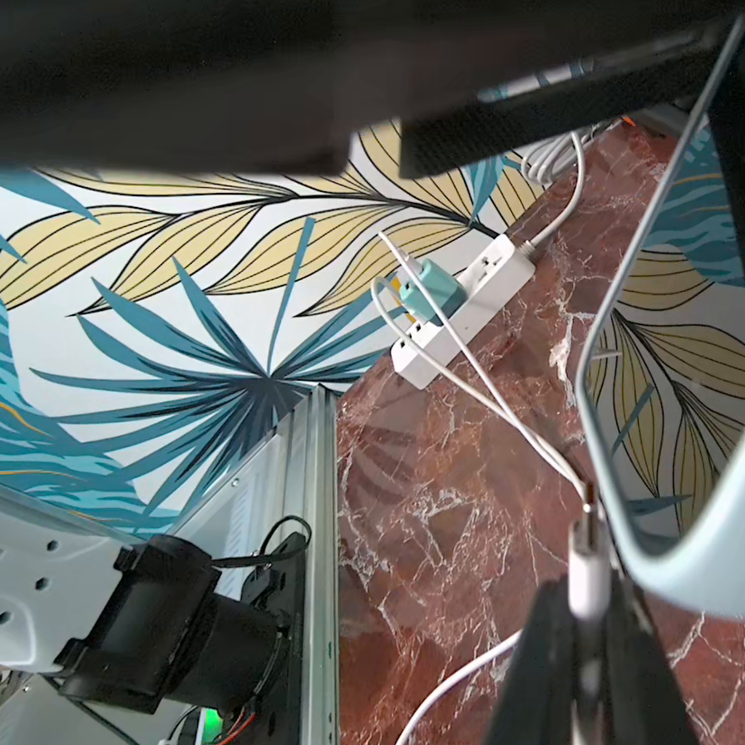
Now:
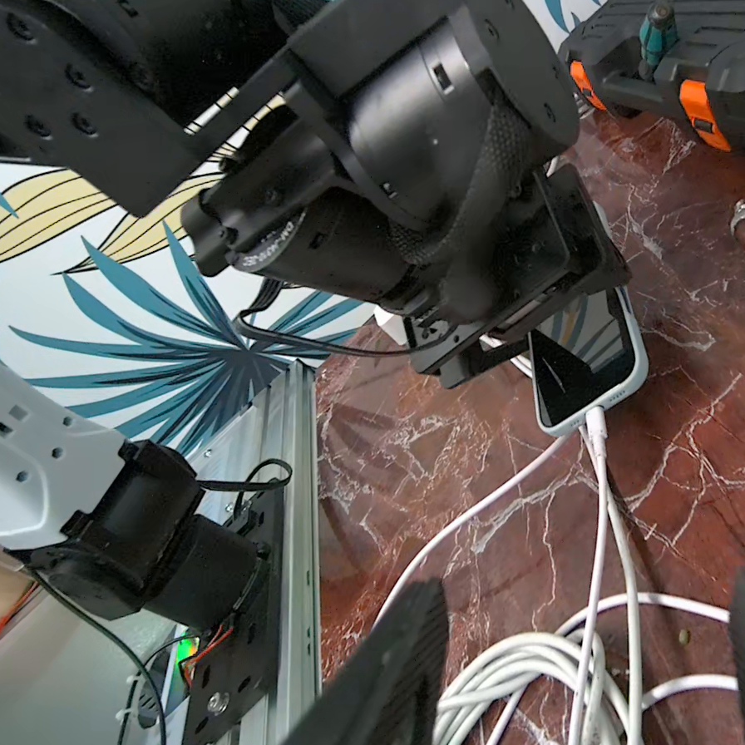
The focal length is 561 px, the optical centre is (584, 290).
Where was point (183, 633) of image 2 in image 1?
[207, 708]
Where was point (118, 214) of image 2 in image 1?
[126, 253]
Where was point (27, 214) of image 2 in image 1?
[34, 259]
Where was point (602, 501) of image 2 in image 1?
hidden
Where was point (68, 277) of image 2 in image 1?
[83, 318]
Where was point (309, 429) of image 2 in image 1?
[330, 474]
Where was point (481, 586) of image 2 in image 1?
hidden
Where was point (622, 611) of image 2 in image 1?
out of view
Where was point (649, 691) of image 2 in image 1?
out of view
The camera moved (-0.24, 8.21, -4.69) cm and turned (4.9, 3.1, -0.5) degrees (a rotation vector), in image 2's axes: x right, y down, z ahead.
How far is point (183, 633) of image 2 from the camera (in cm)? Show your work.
Match in image 1: (207, 708)
Lens distortion: small, but non-square pixels can throw off triangulation
Estimated depth ≈ 44.8 cm
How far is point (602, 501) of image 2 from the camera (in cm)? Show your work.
Match in image 1: hidden, so can't triangulate
Estimated depth ≈ 30.3 cm
